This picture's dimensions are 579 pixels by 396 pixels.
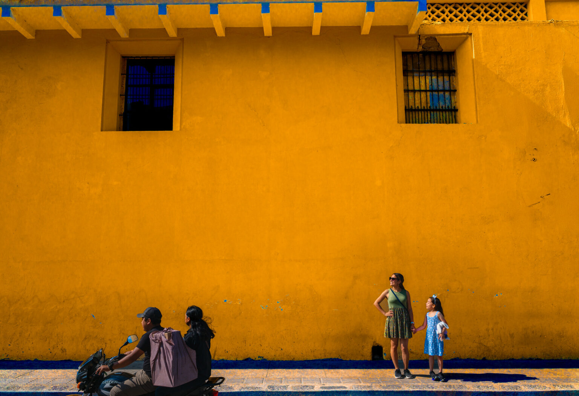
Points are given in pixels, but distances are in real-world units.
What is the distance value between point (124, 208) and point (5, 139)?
2290 millimetres

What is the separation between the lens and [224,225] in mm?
6418

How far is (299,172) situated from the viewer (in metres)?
6.50

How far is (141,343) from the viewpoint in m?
3.58

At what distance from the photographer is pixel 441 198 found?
639 cm

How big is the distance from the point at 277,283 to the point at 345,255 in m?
1.12

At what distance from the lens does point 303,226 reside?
639 centimetres

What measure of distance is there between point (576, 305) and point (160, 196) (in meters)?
6.62

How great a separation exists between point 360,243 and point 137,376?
376 cm

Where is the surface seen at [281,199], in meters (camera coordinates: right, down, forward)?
(-0.12, 0.02, 6.45)

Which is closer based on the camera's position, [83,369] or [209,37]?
[83,369]

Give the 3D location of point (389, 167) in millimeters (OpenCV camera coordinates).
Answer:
(1577, -489, 6469)

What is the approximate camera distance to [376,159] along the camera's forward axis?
21.3 ft

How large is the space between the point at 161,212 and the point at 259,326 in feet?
7.67

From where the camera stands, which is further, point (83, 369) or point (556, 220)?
point (556, 220)

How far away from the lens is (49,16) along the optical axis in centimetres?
636

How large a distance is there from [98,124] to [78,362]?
3685 millimetres

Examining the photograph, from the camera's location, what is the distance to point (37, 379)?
5301 millimetres

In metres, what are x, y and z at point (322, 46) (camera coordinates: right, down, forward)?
(0.55, -2.51, 6.78)

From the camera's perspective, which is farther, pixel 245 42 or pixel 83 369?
pixel 245 42

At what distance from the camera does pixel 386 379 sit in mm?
5246
